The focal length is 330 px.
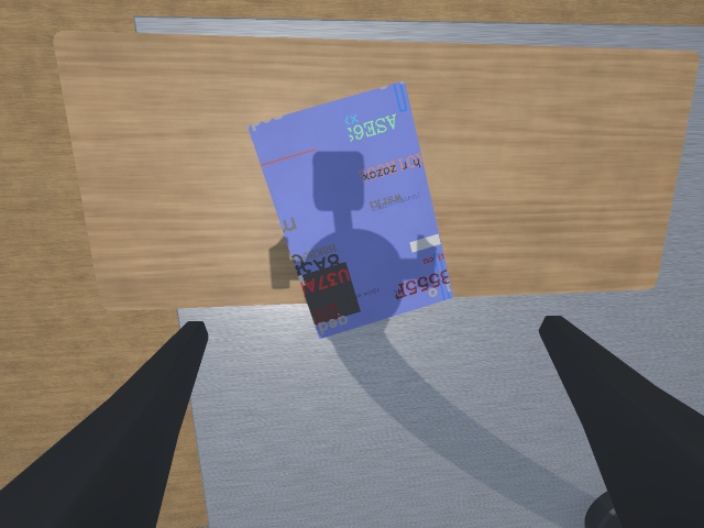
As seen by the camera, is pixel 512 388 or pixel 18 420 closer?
pixel 512 388

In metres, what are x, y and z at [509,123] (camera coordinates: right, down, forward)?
(0.145, -0.129, 0.304)

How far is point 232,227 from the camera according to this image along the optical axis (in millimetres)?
301

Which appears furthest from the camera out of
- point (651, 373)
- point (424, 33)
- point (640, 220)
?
point (651, 373)

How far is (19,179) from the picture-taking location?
101.0cm

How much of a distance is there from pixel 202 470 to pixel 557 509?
0.424 meters

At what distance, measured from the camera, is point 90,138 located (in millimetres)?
275

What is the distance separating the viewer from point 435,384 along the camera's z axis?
1.167 ft

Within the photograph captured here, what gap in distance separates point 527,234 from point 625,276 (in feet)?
0.404

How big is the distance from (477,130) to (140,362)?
1306 mm

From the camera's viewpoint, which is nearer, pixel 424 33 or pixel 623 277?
pixel 424 33

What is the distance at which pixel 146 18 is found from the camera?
0.261 m

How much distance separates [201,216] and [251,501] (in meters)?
0.312

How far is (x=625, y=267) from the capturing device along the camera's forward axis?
13.66 inches

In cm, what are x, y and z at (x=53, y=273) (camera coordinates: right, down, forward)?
(-96.9, 3.0, 107.6)

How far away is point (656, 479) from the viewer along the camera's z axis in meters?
0.068

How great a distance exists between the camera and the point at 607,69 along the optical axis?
303mm
